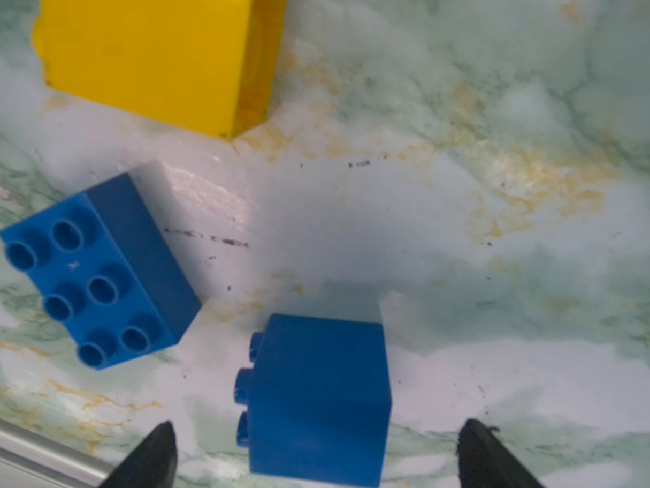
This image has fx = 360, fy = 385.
Were the photo printed and hung upside down on a wall, which of the chunky yellow studded plastic brick seen at (157,29) or the blue brick seen at (89,248) would be seen nearer the ceiling?
The blue brick
To separate the blue brick seen at (89,248) from the gripper, is it good advice to move the blue brick seen at (89,248) toward the camera image's left?
Yes
If the camera moved only as far as the blue brick seen at (89,248) is away, would it still fall short of the chunky yellow studded plastic brick seen at (157,29)?
No
Facing the lens head-on, would the blue brick seen at (89,248) be off to your right or left?
Right
